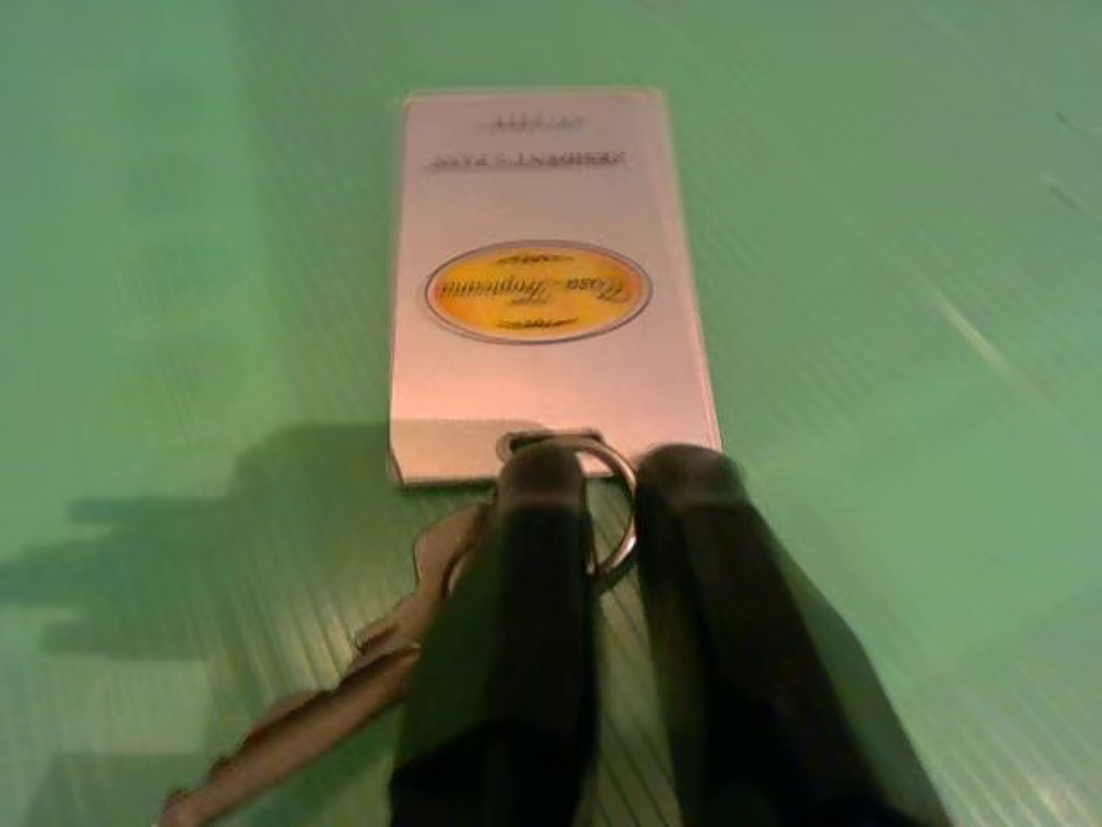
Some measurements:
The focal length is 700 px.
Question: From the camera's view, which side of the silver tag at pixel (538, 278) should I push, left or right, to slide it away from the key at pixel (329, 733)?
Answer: left

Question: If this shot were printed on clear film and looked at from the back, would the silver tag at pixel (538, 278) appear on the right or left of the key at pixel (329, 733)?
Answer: left

